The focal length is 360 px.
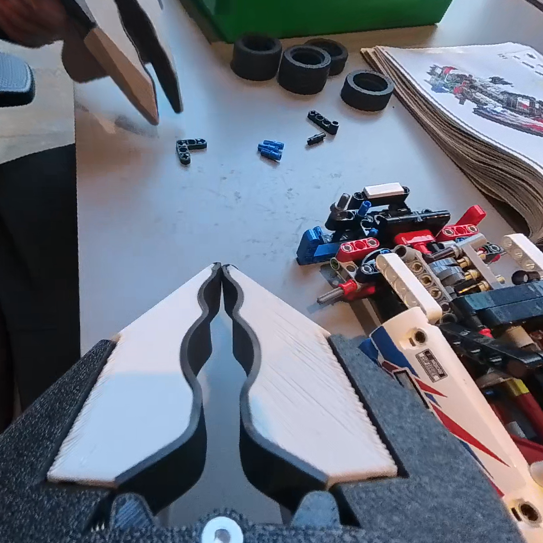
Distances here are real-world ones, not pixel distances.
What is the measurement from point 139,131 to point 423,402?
0.264 m

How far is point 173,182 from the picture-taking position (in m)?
0.254

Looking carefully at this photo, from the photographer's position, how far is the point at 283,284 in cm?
21.7

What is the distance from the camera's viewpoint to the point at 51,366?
9.38 inches

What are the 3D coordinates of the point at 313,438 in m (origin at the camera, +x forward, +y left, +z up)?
(0.069, -0.008, -0.033)

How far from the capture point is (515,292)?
0.559ft

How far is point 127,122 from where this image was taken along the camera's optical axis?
28.7 cm

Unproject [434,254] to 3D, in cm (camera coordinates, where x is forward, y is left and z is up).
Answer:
(21.1, -8.5, 0.7)

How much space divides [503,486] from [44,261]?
32.0 cm

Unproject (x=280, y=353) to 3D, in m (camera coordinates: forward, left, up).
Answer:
(0.091, -0.002, -0.021)

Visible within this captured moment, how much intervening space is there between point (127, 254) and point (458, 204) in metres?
0.235

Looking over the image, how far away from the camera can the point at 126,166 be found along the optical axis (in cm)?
25.6

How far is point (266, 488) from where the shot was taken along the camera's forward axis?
0.071 meters

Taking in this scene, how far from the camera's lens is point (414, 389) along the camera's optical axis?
0.150 m

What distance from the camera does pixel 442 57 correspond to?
412mm
